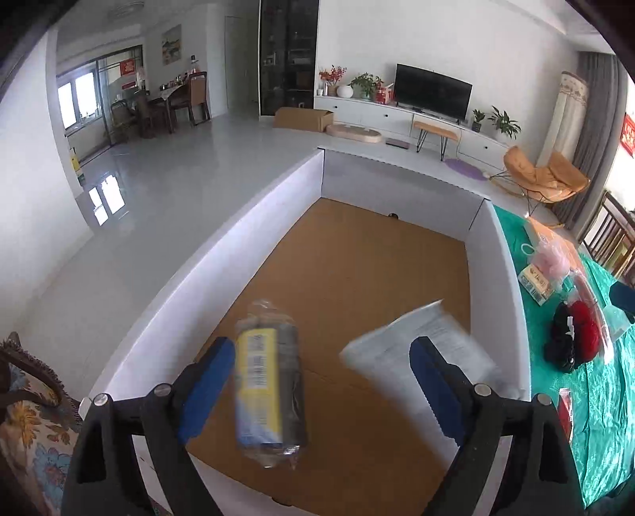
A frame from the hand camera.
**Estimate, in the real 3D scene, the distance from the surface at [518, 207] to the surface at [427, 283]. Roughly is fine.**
around 90 inches

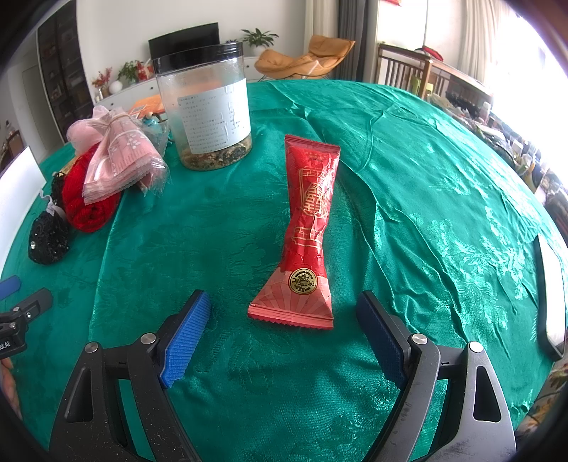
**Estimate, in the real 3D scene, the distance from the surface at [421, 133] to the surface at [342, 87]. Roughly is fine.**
around 10 inches

